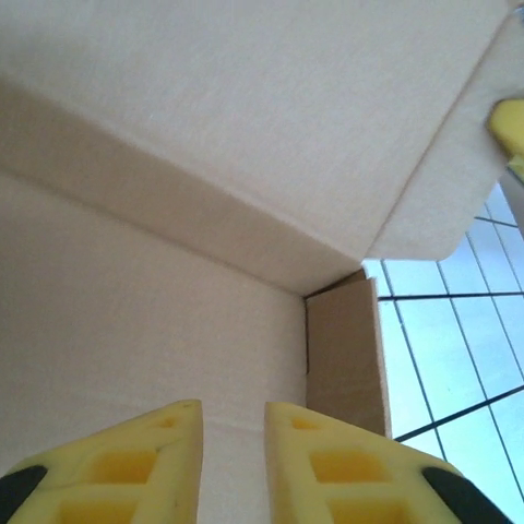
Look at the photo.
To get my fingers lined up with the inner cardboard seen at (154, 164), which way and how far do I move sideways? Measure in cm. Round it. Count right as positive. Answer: -3
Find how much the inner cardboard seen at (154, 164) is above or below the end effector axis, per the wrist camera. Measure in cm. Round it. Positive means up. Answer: 3
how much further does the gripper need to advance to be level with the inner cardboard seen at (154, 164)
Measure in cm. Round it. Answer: 12
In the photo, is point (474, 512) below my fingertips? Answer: yes
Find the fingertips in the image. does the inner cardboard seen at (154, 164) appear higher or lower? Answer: higher
